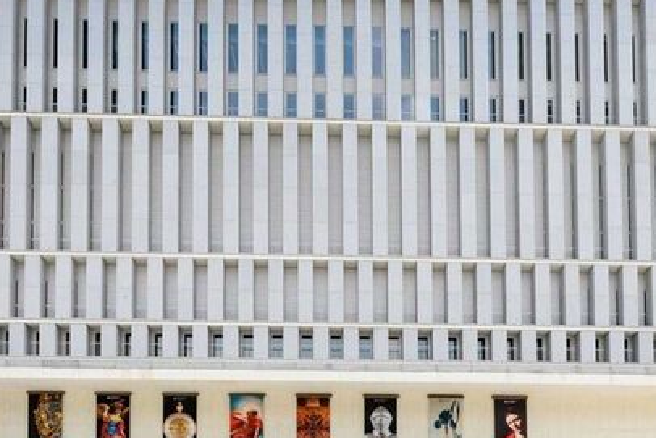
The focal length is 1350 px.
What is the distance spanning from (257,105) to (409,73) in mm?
6331

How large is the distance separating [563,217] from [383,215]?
718 cm

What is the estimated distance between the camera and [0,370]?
30.2m

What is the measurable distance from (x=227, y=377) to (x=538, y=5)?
29.1 m

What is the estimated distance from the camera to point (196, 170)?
2102 inches

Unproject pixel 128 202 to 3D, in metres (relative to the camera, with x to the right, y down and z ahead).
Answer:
(-7.82, -0.64, 53.57)

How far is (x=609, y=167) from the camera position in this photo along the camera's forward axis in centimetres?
5382

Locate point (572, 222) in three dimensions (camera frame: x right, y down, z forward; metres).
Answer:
(9.91, 0.13, 54.31)

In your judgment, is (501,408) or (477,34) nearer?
(501,408)

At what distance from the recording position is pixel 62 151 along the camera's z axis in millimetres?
54007

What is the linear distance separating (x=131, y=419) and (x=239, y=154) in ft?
78.7

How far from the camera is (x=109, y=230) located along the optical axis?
52781mm

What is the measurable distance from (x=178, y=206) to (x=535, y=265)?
14.3 m

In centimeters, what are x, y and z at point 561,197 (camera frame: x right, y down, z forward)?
(934, -84, 5366)

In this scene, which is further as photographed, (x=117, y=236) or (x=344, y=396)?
(x=117, y=236)

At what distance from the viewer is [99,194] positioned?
2104 inches

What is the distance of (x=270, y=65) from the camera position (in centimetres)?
5472

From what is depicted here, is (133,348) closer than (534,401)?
No

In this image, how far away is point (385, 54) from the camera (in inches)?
2143

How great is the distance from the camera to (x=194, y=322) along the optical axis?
52564 mm

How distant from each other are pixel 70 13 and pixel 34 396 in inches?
1021
